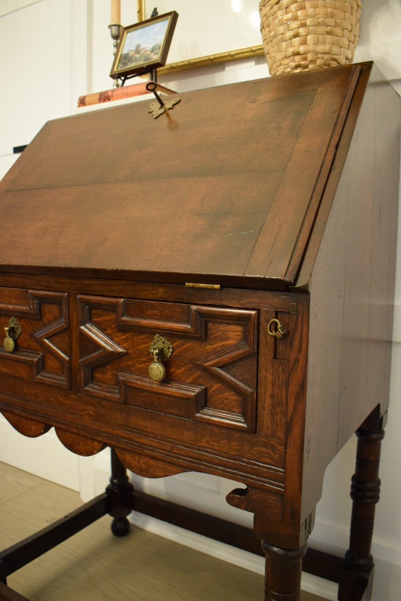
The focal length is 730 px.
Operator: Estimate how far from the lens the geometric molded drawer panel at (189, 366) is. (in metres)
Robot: 1.221 m
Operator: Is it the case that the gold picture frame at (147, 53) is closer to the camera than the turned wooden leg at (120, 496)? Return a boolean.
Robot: true
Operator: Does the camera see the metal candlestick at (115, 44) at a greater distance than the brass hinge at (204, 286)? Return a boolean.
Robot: true
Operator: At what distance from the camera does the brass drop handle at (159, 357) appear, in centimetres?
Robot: 123.4 cm
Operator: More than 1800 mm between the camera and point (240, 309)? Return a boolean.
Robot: false
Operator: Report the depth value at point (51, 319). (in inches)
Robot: 54.3 in
